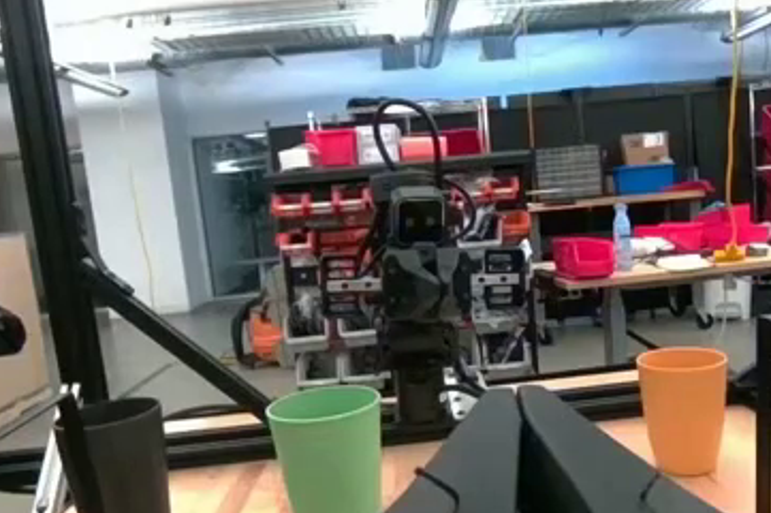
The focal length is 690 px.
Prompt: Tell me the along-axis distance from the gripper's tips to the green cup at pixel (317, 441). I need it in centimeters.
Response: about 32.3 centimeters

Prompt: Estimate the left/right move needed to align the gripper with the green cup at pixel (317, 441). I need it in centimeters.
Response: 10.1 centimeters to the left

